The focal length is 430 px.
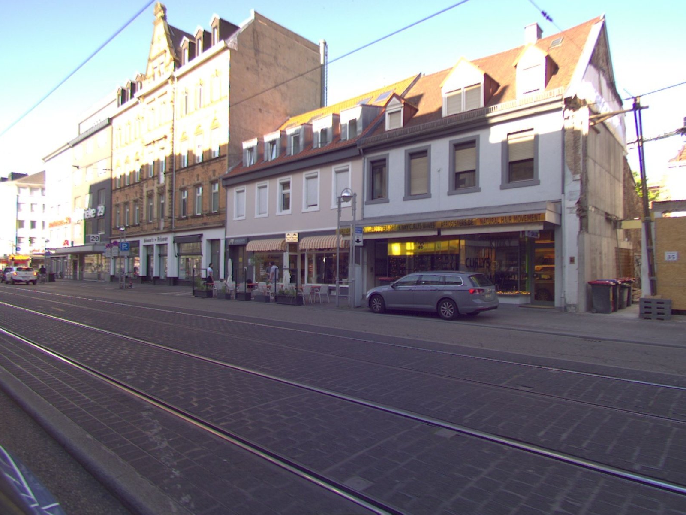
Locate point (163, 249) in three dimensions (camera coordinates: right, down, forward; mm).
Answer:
(-15272, -626, 36932)

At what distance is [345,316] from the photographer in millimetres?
14599

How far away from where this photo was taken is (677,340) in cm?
949

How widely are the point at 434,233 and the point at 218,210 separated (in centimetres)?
1841

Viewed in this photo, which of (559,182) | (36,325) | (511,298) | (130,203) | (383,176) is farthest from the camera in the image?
(130,203)

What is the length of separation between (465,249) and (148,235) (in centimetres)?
2893

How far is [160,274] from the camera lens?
36.8 metres

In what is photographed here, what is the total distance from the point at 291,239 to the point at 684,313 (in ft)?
57.6

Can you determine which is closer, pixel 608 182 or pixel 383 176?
pixel 608 182

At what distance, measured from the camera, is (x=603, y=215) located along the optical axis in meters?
16.2

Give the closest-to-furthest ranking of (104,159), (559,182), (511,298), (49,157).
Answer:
1. (559,182)
2. (511,298)
3. (104,159)
4. (49,157)

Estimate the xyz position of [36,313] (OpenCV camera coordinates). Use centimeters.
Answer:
(-993, 176, 1416)

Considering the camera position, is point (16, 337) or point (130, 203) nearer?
point (16, 337)

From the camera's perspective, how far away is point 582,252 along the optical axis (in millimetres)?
14252

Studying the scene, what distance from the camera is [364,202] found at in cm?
2089

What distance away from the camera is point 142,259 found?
3821cm

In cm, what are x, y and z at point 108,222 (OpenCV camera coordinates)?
(-2384, -340, 4424)

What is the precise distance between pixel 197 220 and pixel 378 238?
1851 centimetres

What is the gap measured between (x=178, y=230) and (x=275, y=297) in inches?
741

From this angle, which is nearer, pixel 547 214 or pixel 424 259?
pixel 547 214

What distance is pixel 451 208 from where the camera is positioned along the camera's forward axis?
17.6 m

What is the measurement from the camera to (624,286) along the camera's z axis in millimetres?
15274

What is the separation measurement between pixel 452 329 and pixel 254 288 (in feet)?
44.7
